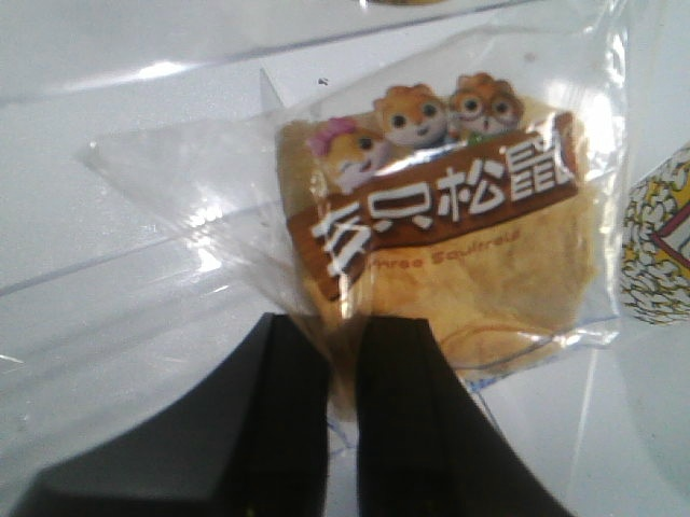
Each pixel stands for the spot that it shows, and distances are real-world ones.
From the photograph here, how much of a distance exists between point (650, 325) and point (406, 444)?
333 millimetres

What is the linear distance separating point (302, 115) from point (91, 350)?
0.612 feet

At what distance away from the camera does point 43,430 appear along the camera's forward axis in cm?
23.2

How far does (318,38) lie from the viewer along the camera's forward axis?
380mm

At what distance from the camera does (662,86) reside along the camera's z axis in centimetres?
46.5

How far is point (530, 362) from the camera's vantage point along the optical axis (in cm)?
14.9

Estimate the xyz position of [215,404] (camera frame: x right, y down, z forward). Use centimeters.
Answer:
(-2.0, 2.6, 8.0)

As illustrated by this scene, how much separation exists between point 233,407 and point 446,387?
36 millimetres

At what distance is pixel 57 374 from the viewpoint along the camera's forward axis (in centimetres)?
24.3

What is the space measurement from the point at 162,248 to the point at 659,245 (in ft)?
0.895

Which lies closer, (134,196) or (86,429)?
(86,429)

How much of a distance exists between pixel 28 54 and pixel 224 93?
11.3 cm

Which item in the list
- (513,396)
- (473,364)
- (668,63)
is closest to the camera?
(473,364)

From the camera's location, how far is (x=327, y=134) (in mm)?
167

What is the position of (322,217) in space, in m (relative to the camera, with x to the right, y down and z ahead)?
(-0.006, -0.004, 0.134)

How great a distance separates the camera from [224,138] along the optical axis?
1.056 ft

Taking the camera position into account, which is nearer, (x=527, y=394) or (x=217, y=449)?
(x=217, y=449)

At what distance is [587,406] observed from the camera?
1.012ft

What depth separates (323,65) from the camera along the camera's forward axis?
0.370 metres

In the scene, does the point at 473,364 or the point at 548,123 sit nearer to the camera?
the point at 473,364

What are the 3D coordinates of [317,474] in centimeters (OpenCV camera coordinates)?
(-0.4, 3.2, 7.1)

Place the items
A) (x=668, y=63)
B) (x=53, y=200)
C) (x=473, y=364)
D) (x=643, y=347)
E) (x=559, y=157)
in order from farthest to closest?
(x=668, y=63) → (x=643, y=347) → (x=53, y=200) → (x=559, y=157) → (x=473, y=364)

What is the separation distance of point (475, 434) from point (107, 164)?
272 millimetres
